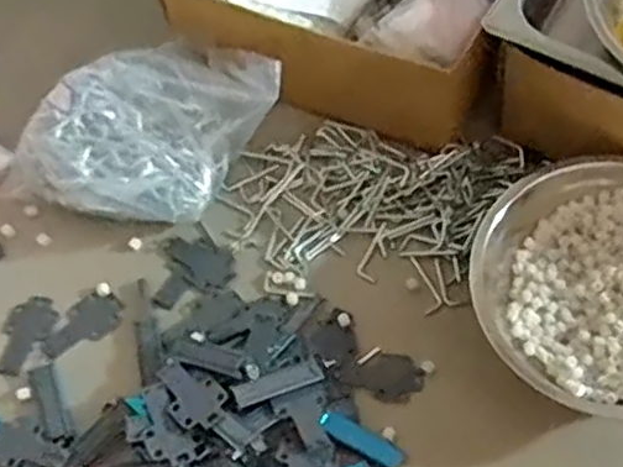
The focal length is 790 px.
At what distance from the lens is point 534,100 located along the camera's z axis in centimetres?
74.6

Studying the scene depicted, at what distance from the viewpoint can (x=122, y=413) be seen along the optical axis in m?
0.700

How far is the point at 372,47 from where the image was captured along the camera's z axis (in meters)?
0.782

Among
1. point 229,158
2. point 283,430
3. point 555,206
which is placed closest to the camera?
point 283,430

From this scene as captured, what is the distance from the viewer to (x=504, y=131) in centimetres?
80.5

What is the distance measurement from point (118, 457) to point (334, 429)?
0.586 ft

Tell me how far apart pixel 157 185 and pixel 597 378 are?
42.8 centimetres

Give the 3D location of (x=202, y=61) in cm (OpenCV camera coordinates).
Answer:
(-10.3, -17.0, 85.5)

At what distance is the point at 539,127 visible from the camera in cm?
77.4

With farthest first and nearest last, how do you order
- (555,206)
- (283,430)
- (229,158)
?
1. (229,158)
2. (555,206)
3. (283,430)

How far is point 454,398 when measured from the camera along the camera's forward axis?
0.692 meters

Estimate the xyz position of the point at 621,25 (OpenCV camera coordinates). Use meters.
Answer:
(0.293, -0.198, 0.738)

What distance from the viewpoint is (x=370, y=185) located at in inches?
31.19

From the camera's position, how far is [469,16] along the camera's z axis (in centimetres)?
77.4

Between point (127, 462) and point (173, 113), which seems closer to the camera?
point (127, 462)

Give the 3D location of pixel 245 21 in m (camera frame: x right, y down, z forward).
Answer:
(-0.057, -0.197, 0.799)

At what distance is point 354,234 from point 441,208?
88 mm

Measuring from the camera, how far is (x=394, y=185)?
2.579 ft

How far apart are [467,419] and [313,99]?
359mm

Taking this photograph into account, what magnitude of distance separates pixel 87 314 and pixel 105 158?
0.143m

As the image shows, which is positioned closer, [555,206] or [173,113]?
[555,206]

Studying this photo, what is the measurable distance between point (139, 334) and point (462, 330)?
0.955 ft

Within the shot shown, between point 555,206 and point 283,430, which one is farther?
point 555,206
